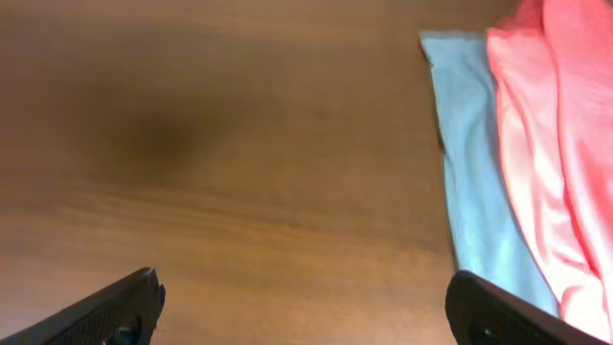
How much further along its pointing direction must the tool tip go to reach the level of the light blue garment seen at [492, 254] in centimeters? 19.1 centimeters.
gripper has to go right for the light blue garment seen at [492, 254]? Yes.
